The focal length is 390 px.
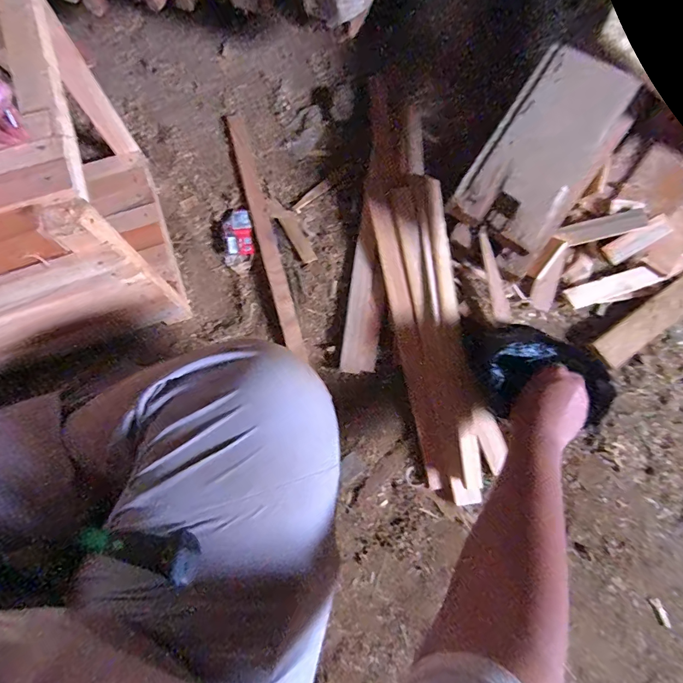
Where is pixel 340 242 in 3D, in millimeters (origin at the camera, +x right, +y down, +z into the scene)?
(-1, -173, 683)

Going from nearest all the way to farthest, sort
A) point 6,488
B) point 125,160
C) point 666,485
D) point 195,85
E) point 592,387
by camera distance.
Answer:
1. point 6,488
2. point 592,387
3. point 666,485
4. point 125,160
5. point 195,85

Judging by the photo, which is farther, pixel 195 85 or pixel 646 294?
pixel 195 85

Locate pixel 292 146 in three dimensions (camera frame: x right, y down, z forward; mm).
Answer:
(-92, -363, 727)

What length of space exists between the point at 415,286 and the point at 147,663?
559mm

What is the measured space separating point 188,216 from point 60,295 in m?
0.307

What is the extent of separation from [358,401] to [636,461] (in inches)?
17.28

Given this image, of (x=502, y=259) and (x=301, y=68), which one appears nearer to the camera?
(x=502, y=259)

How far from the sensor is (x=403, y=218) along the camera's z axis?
0.681 metres

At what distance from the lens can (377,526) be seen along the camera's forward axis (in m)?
0.568

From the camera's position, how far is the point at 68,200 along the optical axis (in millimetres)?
358

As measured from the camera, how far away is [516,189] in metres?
0.539

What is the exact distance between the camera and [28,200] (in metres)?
0.354

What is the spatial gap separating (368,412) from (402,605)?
267 mm

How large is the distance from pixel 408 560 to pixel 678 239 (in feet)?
2.326

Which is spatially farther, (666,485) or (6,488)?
(666,485)

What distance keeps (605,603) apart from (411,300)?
1.673 feet

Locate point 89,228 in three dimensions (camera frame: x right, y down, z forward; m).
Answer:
(-0.239, -0.107, 0.370)

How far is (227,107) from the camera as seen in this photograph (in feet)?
2.435

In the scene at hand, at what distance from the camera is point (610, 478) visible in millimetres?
593

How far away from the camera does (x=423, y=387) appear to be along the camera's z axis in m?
0.606

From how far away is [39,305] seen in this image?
0.441 metres

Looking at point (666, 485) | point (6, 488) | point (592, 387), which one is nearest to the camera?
point (6, 488)
